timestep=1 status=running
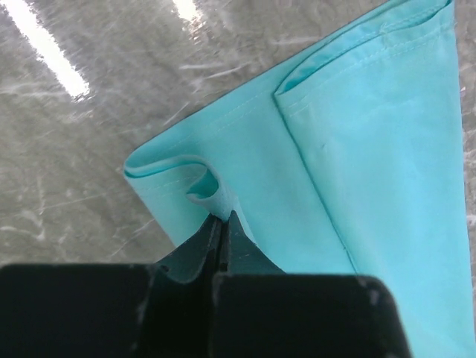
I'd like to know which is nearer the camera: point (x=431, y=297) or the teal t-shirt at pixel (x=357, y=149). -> Looks like the teal t-shirt at pixel (x=357, y=149).
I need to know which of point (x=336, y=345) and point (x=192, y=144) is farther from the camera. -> Point (x=192, y=144) is the more distant one.
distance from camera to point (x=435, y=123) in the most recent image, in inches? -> It's roughly 8.7 in from the lens.
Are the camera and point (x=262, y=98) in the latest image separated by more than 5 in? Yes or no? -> Yes
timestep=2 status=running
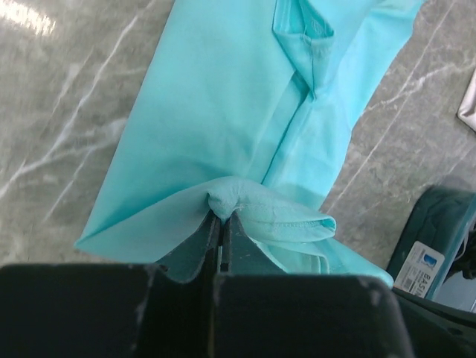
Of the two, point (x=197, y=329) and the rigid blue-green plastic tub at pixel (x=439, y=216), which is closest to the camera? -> Point (x=197, y=329) is nearer the lens.
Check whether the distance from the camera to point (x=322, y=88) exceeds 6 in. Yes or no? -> Yes
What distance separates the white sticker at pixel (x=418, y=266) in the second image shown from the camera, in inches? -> The white sticker at pixel (x=418, y=266) in the second image shown sits about 17.6 in away.
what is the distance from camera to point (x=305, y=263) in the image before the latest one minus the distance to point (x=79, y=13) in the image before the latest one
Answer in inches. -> About 4.4 in.
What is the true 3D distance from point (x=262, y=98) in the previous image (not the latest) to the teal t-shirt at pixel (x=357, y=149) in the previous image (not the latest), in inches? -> Best guess: 3.3 in.
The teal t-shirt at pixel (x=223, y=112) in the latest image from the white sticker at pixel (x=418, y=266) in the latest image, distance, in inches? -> Around 16.0 in, point to point.
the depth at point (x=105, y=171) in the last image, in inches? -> Estimated at 8.3 in.
